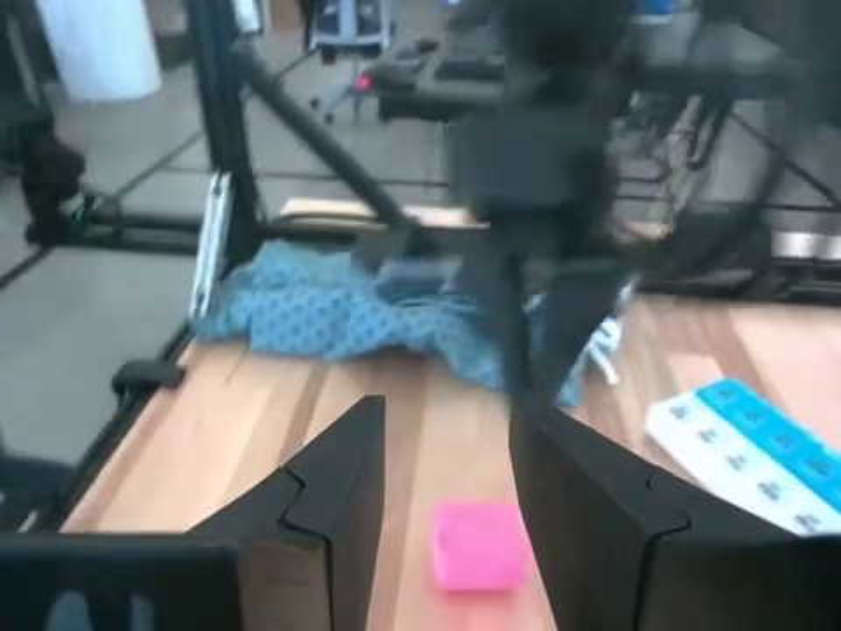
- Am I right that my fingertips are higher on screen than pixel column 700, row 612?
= yes
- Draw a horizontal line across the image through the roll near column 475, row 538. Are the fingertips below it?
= no
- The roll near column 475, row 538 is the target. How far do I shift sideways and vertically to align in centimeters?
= right: 4.1 and down: 20.5
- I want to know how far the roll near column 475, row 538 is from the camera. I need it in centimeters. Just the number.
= 36.5
